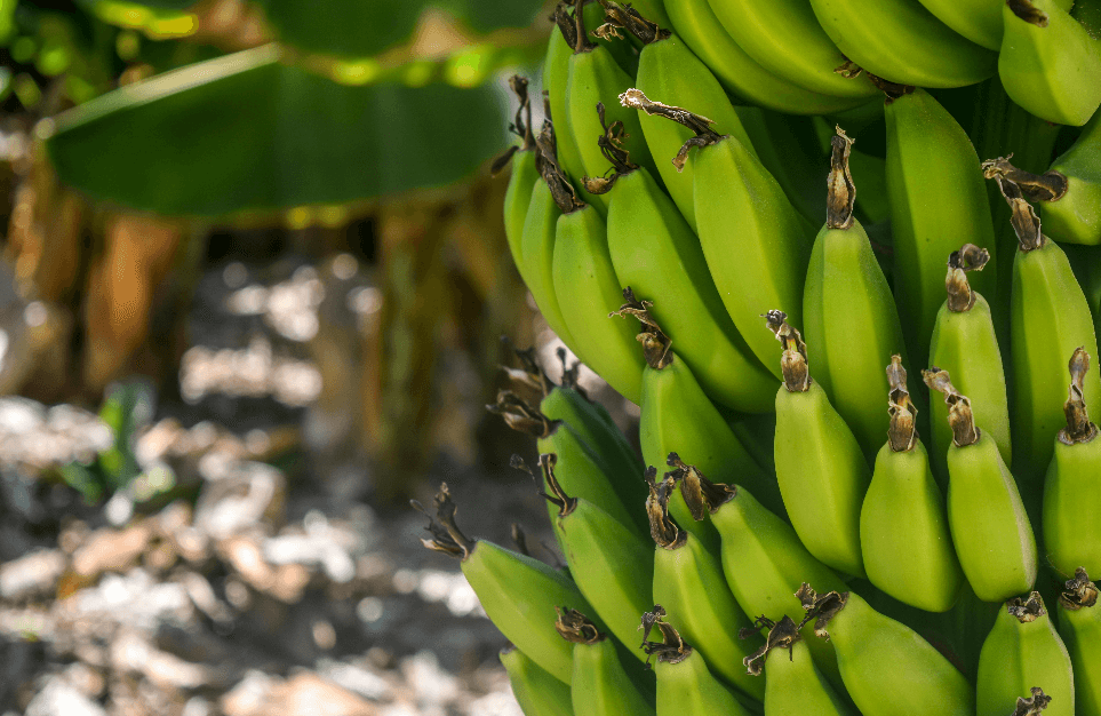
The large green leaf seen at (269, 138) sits 5.8 feet from the camera.
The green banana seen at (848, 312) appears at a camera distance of 1.4 feet.
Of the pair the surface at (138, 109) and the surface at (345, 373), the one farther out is the surface at (345, 373).
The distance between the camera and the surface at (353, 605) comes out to 6.0 feet.
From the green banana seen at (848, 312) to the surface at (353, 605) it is 5.0 feet.
